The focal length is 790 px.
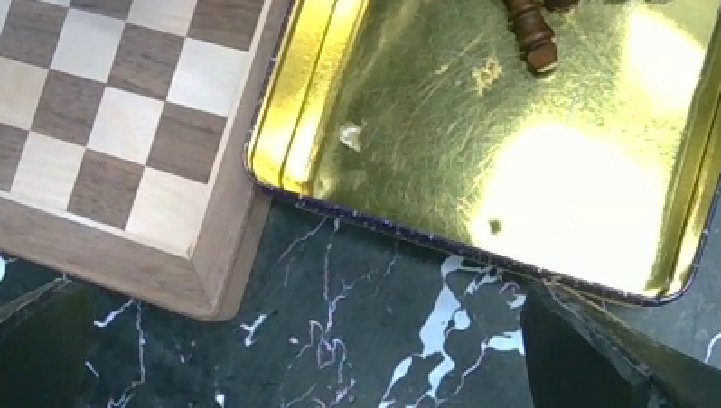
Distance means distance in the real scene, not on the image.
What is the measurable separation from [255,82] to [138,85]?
0.055 meters

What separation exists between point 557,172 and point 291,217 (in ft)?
0.384

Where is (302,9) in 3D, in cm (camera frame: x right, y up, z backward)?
(-2.3, 7.8, -31.5)

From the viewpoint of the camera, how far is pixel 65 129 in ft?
1.152

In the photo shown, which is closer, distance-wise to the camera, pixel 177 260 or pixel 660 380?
pixel 660 380

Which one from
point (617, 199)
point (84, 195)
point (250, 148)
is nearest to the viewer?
point (250, 148)

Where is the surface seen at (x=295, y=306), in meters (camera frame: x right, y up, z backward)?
(-0.029, -0.045, -0.348)

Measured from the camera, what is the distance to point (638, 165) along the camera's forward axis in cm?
32.4

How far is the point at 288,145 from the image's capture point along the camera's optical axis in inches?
13.09

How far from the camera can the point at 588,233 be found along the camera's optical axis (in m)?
0.324

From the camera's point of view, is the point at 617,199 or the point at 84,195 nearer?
the point at 617,199

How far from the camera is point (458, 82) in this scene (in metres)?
0.341

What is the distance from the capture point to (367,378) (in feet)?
1.108

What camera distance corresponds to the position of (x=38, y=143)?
35.3 cm

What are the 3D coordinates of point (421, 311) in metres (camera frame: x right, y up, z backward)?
(0.026, -0.046, -0.337)

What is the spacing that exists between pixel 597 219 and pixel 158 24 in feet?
0.683

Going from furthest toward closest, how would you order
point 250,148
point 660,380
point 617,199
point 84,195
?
point 84,195, point 617,199, point 250,148, point 660,380

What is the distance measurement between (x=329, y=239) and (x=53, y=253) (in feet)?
0.405

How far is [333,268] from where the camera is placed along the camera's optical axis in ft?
1.137

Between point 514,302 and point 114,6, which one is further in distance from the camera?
point 114,6

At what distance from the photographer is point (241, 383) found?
1.141 ft
